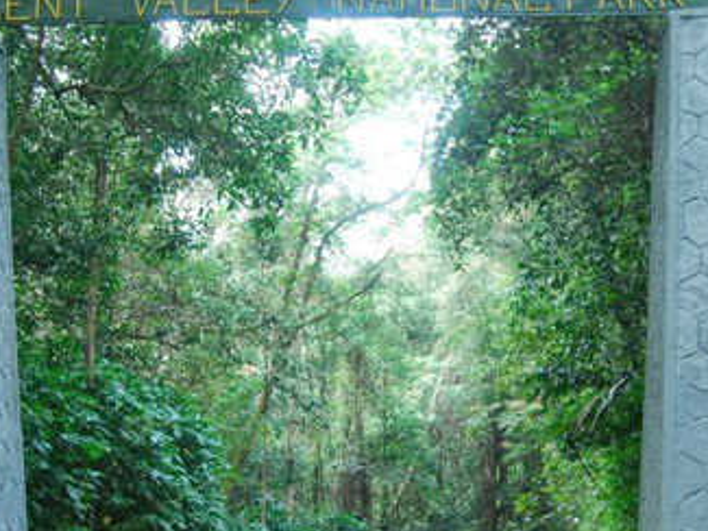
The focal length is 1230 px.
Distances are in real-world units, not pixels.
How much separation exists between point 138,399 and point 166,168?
539 cm

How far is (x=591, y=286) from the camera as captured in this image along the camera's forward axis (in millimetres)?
11957

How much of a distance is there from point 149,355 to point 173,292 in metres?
1.15

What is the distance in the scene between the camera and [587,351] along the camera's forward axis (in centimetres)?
1195

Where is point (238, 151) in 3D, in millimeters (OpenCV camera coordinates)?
(-1247, -1233, 13321)

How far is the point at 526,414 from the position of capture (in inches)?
550

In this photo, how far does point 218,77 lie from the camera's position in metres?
13.4

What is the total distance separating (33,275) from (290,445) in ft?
63.2

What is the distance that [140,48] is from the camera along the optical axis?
1267 cm

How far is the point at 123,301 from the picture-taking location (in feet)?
66.8

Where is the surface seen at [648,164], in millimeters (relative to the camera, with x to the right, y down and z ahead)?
(2841, -977, 11876)

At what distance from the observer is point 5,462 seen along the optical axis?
8.07m

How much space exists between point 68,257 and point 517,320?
493 cm

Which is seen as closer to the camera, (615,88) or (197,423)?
(615,88)

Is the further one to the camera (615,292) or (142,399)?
(142,399)

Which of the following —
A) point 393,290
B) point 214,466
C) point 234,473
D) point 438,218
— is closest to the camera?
point 438,218

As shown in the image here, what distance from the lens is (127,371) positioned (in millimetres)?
18451

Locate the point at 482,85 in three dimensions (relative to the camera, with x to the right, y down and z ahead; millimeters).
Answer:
(1379, -1925, 13221)

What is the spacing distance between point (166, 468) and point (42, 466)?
22.7ft

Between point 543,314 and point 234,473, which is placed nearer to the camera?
point 543,314

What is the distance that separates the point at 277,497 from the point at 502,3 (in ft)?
85.5

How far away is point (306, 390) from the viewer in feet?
90.1

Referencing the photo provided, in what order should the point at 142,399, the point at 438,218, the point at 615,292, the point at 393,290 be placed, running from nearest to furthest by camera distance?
1. the point at 615,292
2. the point at 438,218
3. the point at 142,399
4. the point at 393,290
